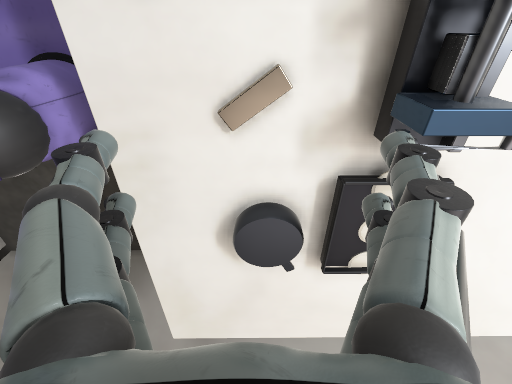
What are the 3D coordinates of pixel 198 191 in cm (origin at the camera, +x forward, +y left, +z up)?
(37.5, 8.7, 0.1)

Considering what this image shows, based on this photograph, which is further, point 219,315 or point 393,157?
point 219,315

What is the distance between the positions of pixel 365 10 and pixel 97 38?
0.28 meters

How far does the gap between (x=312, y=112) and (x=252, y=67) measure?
0.09m

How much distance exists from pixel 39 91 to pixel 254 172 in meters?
0.33

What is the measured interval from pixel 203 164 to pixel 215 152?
26 mm

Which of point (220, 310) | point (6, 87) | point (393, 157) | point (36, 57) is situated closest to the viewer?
point (393, 157)

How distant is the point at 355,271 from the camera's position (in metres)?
0.44

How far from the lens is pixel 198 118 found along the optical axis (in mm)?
313

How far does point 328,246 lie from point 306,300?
0.645 ft

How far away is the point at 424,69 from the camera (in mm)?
253

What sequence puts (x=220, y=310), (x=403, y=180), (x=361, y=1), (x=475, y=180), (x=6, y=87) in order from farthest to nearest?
(x=220, y=310) → (x=475, y=180) → (x=6, y=87) → (x=361, y=1) → (x=403, y=180)

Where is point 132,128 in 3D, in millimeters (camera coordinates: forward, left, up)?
(320, 160, 82)

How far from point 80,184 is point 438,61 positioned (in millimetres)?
315

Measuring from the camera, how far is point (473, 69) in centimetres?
21.5

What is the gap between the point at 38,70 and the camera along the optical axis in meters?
0.36

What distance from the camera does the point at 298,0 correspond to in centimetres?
24.9

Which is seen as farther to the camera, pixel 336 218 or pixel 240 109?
pixel 336 218

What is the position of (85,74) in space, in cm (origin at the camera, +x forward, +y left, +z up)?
(28.4, 19.6, 13.5)

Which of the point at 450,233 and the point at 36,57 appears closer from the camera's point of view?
the point at 450,233

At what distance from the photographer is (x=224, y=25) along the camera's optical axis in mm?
260

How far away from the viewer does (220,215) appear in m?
0.40

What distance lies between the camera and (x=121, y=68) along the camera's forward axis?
281 millimetres
